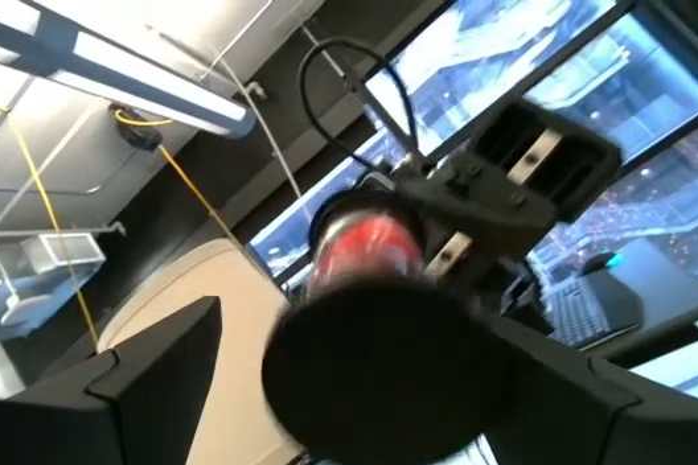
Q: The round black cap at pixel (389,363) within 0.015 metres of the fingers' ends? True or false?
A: False
